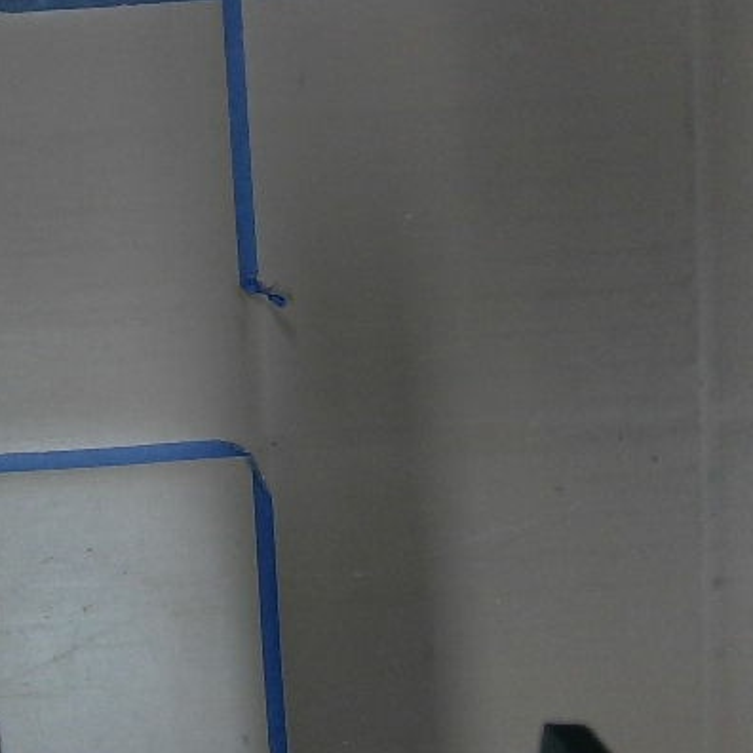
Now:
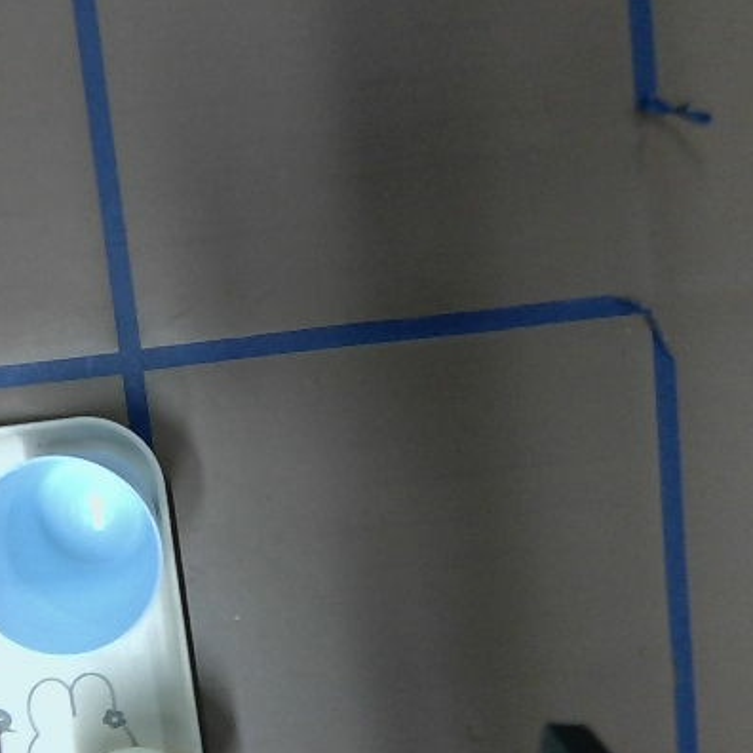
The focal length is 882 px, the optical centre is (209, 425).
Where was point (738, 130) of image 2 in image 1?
[322, 312]
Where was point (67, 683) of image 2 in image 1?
out of view
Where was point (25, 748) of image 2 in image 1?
out of view
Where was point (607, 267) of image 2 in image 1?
[214, 417]
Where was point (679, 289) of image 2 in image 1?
[274, 439]
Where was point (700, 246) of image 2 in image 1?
[291, 404]
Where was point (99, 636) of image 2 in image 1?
out of view
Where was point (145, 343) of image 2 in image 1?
out of view
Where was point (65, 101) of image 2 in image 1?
out of view
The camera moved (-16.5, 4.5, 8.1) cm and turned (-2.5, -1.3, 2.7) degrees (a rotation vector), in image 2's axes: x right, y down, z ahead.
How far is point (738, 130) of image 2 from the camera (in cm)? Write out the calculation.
In image 1: (322, 312)
Lens distortion: small
Without the rotation = (322, 312) rotated by (2.5, 1.3, -2.7) degrees = (337, 266)
Parallax in x = 337 − 738 = -401 px
Pixels from centre = 337 − 209 = 128 px
Depth = (focal length × move right − pixels from centre × move ahead) ÷ parallax = (882 × (-16.5) − 128 × 8.1) ÷ (-401) = (-14553 − 1036.8) ÷ (-401) = -15589.8 ÷ (-401) = 38.9 cm
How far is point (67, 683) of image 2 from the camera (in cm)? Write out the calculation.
In image 1: out of view, so can't triangulate
Depth ≈ 42.1 cm
